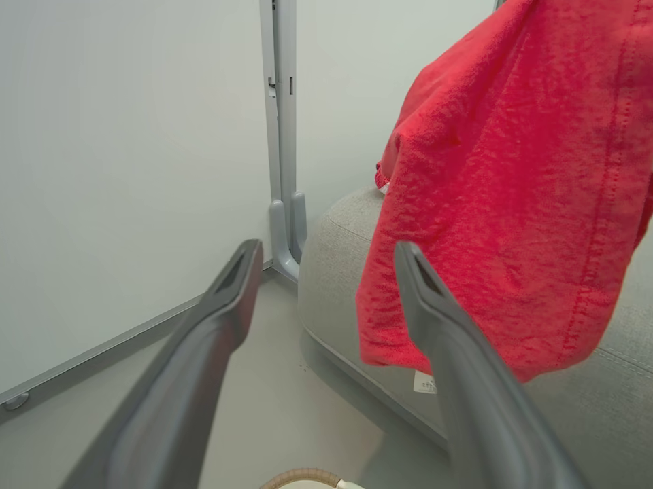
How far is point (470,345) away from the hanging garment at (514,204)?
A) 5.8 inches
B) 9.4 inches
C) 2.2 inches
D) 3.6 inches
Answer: A
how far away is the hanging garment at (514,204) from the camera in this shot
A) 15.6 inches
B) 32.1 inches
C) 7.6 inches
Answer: C
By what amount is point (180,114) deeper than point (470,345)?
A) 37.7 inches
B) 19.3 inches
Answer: B
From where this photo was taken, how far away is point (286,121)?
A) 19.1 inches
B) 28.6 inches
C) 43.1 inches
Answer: B
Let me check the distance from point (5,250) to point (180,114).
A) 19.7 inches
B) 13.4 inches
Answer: B
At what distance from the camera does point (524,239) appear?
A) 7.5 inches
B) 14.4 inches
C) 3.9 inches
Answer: A
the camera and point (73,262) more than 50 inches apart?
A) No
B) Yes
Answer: A
